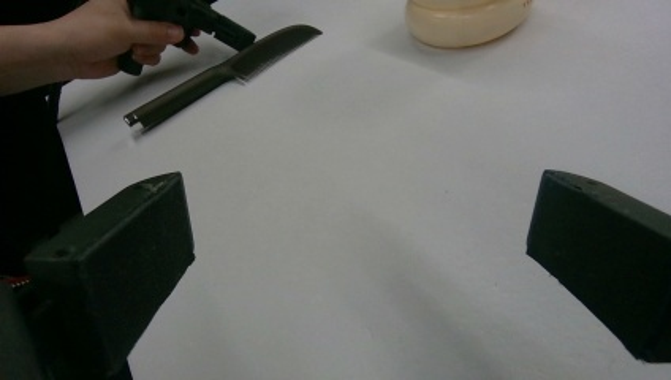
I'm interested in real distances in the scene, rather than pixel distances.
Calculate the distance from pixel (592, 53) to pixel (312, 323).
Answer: The distance is about 25.9 cm.
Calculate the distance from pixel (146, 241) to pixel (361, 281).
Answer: The distance is about 12.0 cm.
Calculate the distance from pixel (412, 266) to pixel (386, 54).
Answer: The distance is about 21.2 cm.
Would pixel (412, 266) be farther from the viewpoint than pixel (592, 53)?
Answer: No
